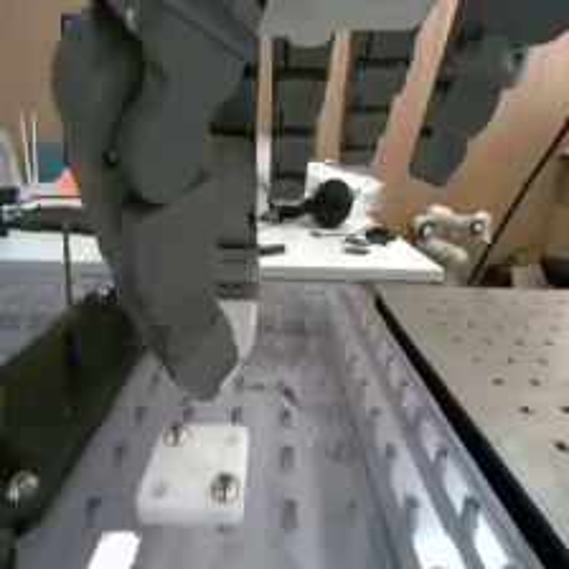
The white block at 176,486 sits 129 millimeters from the camera.
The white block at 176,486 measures 38 millimeters across.
